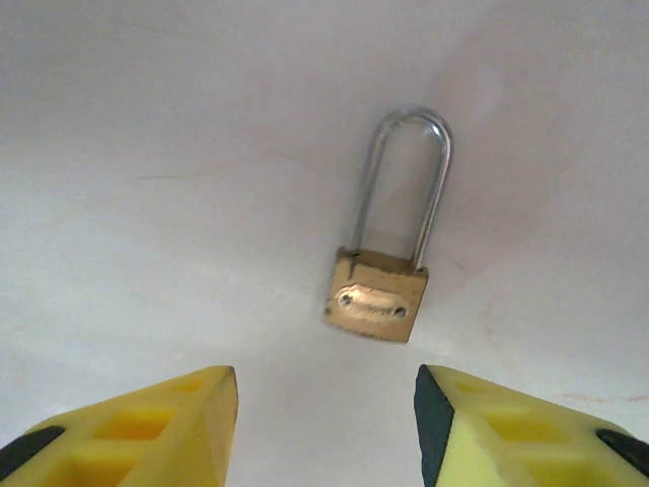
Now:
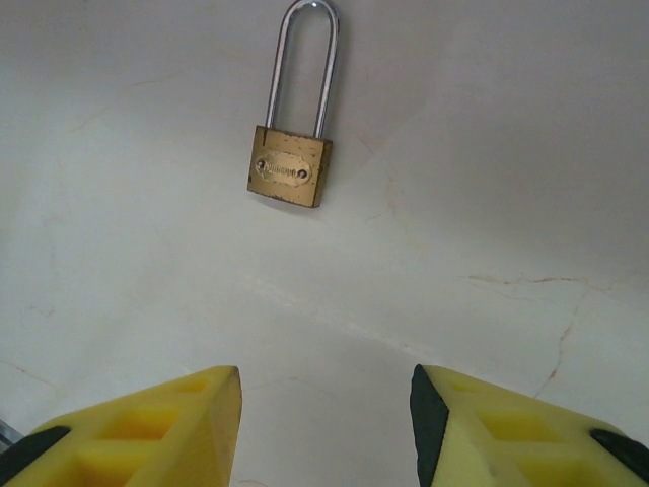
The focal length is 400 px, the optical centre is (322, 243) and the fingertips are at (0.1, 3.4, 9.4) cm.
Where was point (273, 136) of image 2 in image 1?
[364, 272]
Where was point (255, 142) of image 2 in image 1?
[335, 271]
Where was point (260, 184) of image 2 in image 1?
[344, 319]
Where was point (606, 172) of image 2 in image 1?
out of view
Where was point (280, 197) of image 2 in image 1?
[371, 334]
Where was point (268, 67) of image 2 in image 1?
[353, 181]
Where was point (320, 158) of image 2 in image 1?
[421, 295]
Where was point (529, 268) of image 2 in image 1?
[625, 388]
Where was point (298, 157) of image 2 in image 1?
[396, 295]
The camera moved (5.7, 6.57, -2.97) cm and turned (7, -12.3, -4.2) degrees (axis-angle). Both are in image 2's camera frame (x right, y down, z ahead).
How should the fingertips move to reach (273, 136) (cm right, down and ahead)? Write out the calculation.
Same point in image 1: (364, 272)
Lens distortion: small
With the camera's turn undone = (364, 272) rotated by (-7, 12.3, 4.2) degrees = (452, 331)
Disparity in y = 331 − 136 = 195 px
Pixels from centre = 331 − 243 = 88 px
Depth = (focal length × move down − pixels from centre × move ahead) ÷ disparity = (400 × 6.57 − 88 × (-2.97)) ÷ 195 = (2628 − (-261.36)) ÷ 195 = 2889.36 ÷ 195 = 14.8 cm
Right of the camera = (x − centre x) × depth ÷ focal length = (273 − 322) × 14.8 ÷ 400 = -1.8 cm
Down from the camera = (y − centre y) × depth ÷ focal length = (136 − 243) × 14.8 ÷ 400 = -4.0 cm
From the fingertips = (right, down, depth) − fingertips = (-1.8, -4.0, 14.8) − (0.1, 3.4, 9.4) = (-1.9, -7.4, 5.4) cm
Between the fingers? no
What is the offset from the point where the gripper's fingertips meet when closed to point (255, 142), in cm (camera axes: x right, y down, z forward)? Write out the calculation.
Same point in image 1: (335, 271)
Lens distortion: small
With the camera's turn undone = (335, 271) rotated by (-7, 12.3, 4.2) degrees = (420, 327)
Disparity in y = 327 − 142 = 185 px
Pixels from centre = 327 − 243 = 84 px
Depth = (focal length × move down − pixels from centre × move ahead) ÷ disparity = (400 × 6.57 − 84 × (-2.97)) ÷ 185 = (2628 − (-249.48)) ÷ 185 = 2877.48 ÷ 185 = 15.6 cm
Right of the camera = (x − centre x) × depth ÷ focal length = (255 − 322) × 15.6 ÷ 400 = -2.6 cm
Down from the camera = (y − centre y) × depth ÷ focal length = (142 − 243) × 15.6 ÷ 400 = -3.9 cm
From the fingertips = (right, down, depth) − fingertips = (-2.6, -3.9, 15.6) − (0.1, 3.4, 9.4) = (-2.7, -7.3, 6.2) cm
Between the fingers? no
